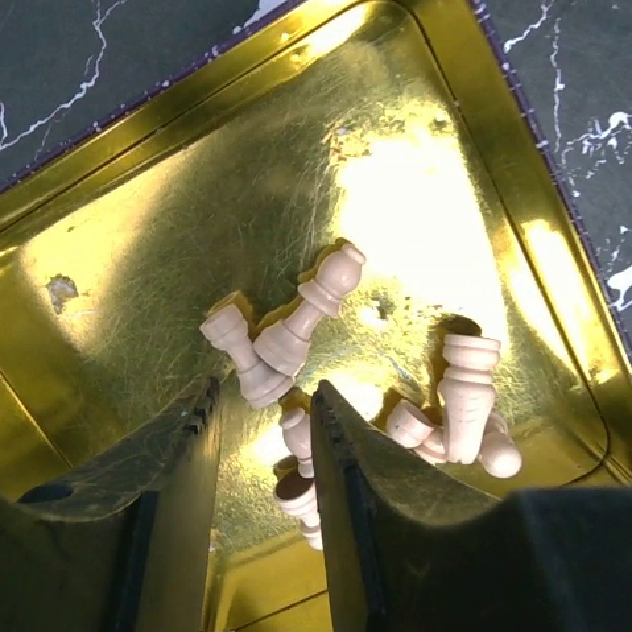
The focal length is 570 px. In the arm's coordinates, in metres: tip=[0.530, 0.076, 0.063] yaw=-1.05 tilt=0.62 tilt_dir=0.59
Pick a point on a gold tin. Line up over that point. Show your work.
Gold tin: pixel (342, 135)
Going straight down, the gripper lands at: (267, 362)
Error right in the image ≈ 0.021 m
Error up in the image ≈ 0.066 m
Image right, in the arm's axes = (cos(yaw), sin(yaw)) = (cos(-1.05), sin(-1.05)) = (0.498, -0.867)
Image up, in the arm's axes = (-sin(yaw), cos(yaw)) = (0.867, 0.498)
Move = error right × image right + error up × image up = 0.021 × (0.498, -0.867) + 0.066 × (0.867, 0.498) = (0.068, 0.015) m
Goal = tip + move = (0.530, 0.076) + (0.068, 0.015) = (0.598, 0.091) m
Length of the move = √(0.068² + 0.015²) = 0.070 m
Lined up before moving (within 0.02 m)? 0.070 ≥ 0.02, so no
